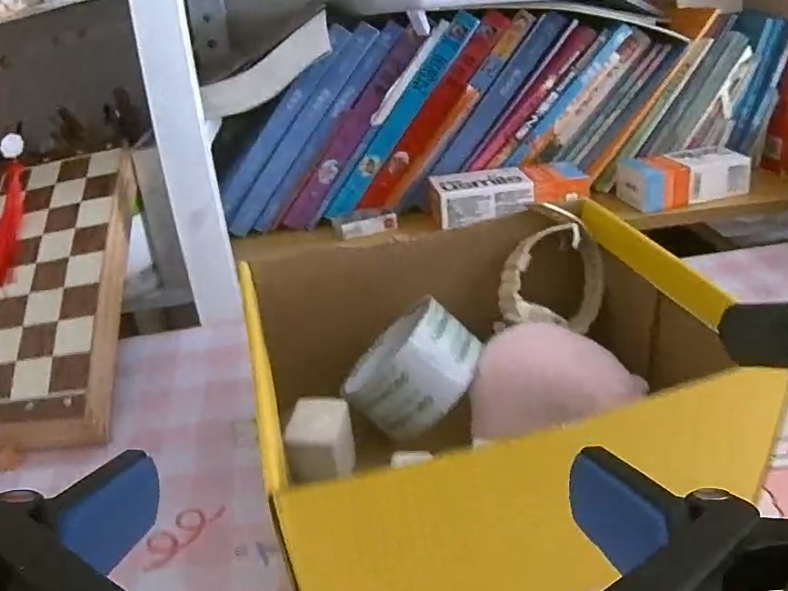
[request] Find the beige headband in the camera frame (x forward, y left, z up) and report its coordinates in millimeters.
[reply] (459, -127, 16)
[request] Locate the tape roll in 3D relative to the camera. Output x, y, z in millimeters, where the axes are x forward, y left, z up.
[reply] (376, -23, -43)
